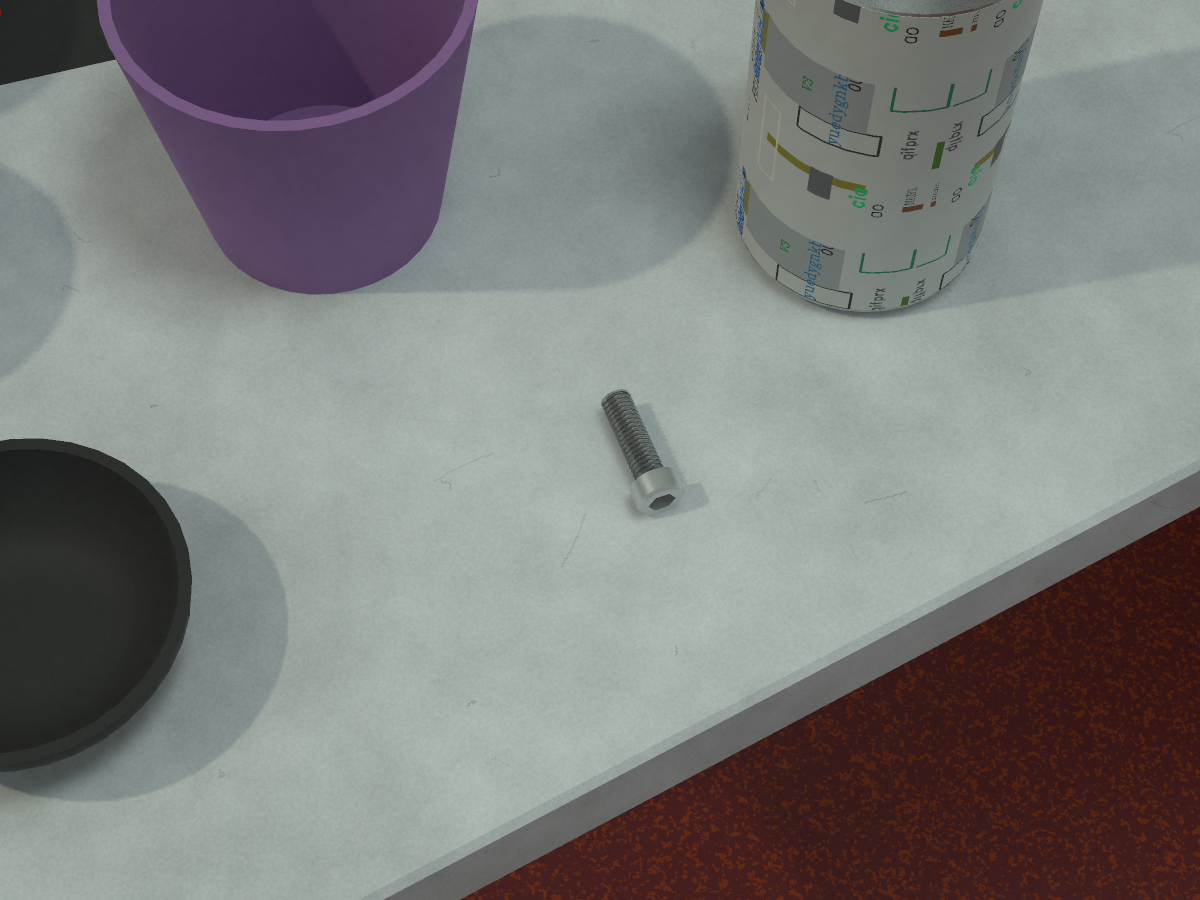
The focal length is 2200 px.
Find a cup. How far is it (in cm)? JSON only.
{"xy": [310, 173], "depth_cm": 51.6}
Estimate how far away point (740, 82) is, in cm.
61.5
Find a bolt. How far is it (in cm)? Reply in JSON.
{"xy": [641, 456], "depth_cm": 54.2}
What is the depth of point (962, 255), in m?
0.568
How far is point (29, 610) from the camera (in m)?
0.525
